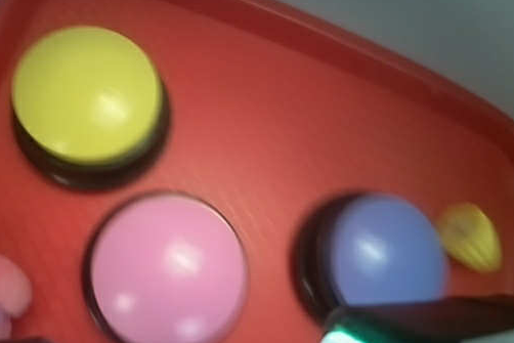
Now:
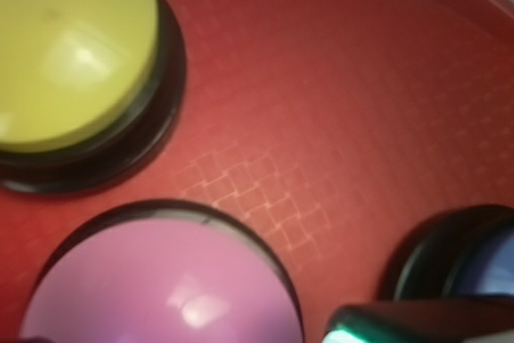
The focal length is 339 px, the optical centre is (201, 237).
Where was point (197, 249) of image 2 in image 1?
[184, 213]
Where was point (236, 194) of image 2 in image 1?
[203, 187]
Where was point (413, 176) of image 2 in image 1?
[310, 174]
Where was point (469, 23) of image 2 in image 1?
[351, 73]
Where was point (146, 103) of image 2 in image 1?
[152, 136]
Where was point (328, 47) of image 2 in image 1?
[256, 97]
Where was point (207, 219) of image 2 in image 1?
[188, 199]
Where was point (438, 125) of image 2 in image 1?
[327, 142]
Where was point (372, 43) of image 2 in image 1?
[284, 93]
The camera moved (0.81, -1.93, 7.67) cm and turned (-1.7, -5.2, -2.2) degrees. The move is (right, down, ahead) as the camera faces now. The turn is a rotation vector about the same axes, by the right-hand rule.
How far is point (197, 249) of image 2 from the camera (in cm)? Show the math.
Match in image 1: (184, 213)
Lens distortion: small
With the camera's turn undone = (184, 213) rotated by (1.7, 5.2, 2.2) degrees = (216, 203)
Parallax in y = 203 - 249 = -46 px
Pixels from centre = 203 - 237 = -34 px
Depth = (focal length × move down - pixels from centre × move ahead) / parallax = (339 × (-1.93) - (-34) × 7.67) / (-46) = (-654.27 - (-260.78)) / (-46) = -393.49 / (-46) = 8.6 cm
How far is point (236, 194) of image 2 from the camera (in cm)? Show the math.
Match in image 1: (203, 187)
Lens distortion: small
With the camera's turn undone = (203, 187) rotated by (1.7, 5.2, 2.2) degrees = (236, 177)
Parallax in y = 177 - 194 = -17 px
Pixels from centre = 177 - 237 = -60 px
Depth = (focal length × move down - pixels from centre × move ahead) / parallax = (339 × (-1.93) - (-60) × 7.67) / (-17) = (-654.27 - (-460.2)) / (-17) = -194.07 / (-17) = 11.4 cm
